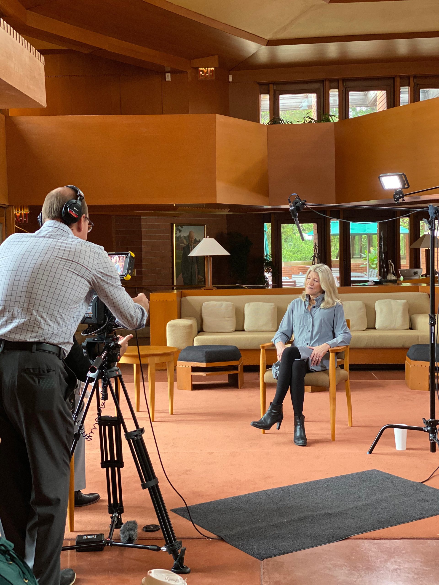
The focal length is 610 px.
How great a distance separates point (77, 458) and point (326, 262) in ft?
32.4

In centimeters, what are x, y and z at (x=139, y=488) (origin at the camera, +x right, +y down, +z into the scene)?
(-46, 114, 352)

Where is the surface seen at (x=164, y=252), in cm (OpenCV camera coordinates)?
(-113, -81, 1241)

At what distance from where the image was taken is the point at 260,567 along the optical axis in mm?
2521

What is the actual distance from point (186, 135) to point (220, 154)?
0.56 m

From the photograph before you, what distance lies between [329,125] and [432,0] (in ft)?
7.69

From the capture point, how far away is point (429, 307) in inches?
301

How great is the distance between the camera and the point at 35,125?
28.2ft

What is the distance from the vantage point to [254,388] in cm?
647

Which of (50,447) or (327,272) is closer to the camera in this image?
(50,447)

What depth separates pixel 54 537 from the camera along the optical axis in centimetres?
206

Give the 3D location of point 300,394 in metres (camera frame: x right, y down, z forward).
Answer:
(0.59, 0.75, 4.45)

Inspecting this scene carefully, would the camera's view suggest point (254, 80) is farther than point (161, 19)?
Yes

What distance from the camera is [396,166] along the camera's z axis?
29.6 feet

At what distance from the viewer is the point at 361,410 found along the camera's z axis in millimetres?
5340

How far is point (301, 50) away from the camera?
1089 centimetres

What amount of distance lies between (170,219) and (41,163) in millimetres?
4094

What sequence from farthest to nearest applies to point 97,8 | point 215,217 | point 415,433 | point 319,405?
point 215,217 > point 97,8 > point 319,405 > point 415,433

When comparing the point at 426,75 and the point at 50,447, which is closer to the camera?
the point at 50,447

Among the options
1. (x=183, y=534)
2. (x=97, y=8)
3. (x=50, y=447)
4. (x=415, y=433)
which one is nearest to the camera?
(x=50, y=447)

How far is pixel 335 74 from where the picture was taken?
11633 mm

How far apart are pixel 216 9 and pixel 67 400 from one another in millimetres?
8468

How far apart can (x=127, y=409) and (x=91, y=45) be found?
273 inches
